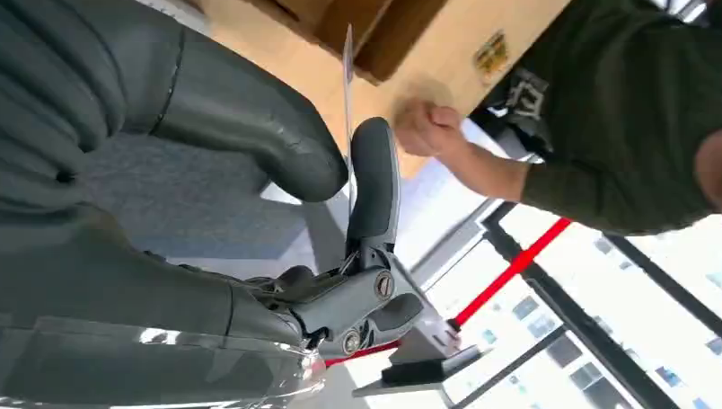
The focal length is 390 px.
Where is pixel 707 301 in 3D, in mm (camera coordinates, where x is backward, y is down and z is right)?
(-2492, 619, 2208)

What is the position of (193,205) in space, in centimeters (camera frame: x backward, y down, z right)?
(-151.5, 0.3, -65.9)

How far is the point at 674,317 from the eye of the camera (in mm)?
2577

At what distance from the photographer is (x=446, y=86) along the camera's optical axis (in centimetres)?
60.3

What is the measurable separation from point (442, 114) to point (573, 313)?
9.609 ft

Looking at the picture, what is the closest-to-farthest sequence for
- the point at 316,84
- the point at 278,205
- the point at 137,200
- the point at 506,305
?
1. the point at 316,84
2. the point at 137,200
3. the point at 278,205
4. the point at 506,305

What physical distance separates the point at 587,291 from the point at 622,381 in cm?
61.7

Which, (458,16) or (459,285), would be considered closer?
(458,16)

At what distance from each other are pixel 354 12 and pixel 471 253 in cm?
357.3

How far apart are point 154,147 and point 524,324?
3003 mm

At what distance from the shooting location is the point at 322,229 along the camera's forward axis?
1477 mm

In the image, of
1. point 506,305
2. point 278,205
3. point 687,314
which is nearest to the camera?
point 278,205

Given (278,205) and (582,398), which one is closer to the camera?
(278,205)

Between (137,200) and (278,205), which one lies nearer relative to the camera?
(137,200)

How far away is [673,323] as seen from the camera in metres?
2.576

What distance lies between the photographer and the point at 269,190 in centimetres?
166.5

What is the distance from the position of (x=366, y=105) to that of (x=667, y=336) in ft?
10.028

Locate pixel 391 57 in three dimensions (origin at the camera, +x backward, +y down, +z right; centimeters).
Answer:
(-29.8, -11.3, 2.4)

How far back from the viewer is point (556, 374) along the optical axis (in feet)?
9.718

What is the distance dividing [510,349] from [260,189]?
2587mm

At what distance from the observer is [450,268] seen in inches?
146.89

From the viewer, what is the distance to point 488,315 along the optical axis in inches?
131.63

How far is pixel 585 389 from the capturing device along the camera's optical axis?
282.4cm
